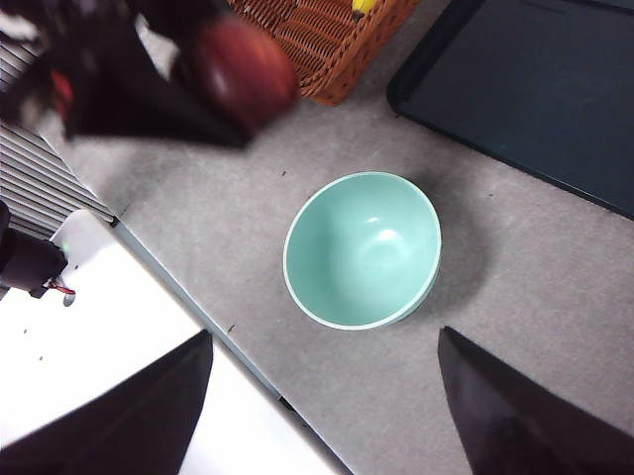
(1) Sideways distance, fingertips to the teal bowl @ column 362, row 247? Round it.
Solution: right 3cm
(2) With 20cm more along my pointing direction, would I still be short of the teal bowl? True or false?
Solution: true
